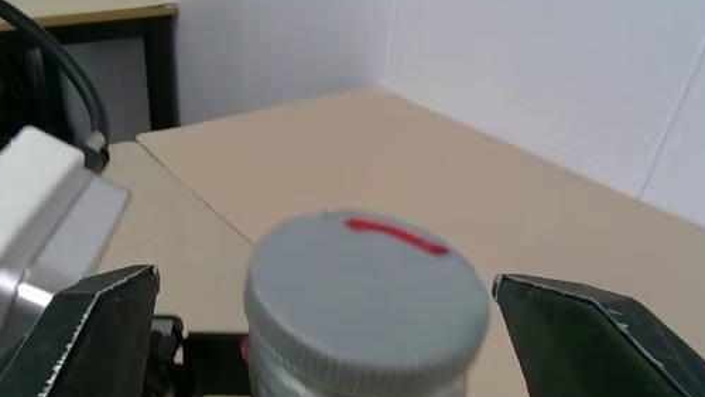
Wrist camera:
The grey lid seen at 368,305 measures 4 centimetres across.
